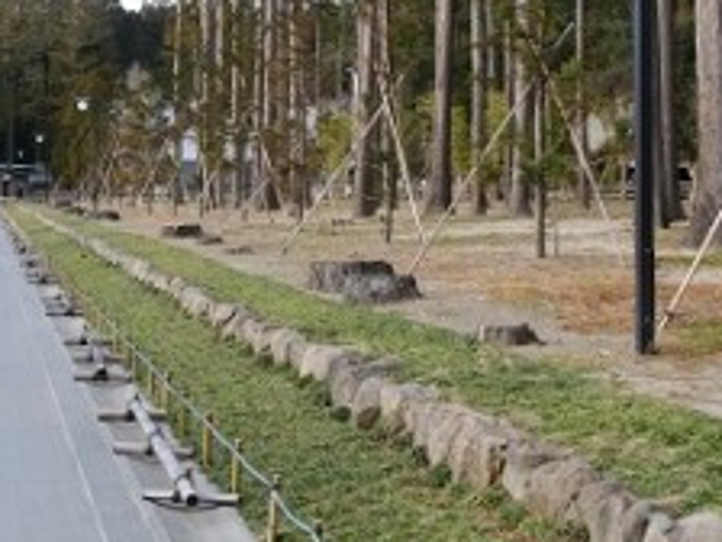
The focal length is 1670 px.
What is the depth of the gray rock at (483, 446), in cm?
674.6
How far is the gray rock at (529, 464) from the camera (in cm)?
630.1
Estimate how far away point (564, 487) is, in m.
5.939
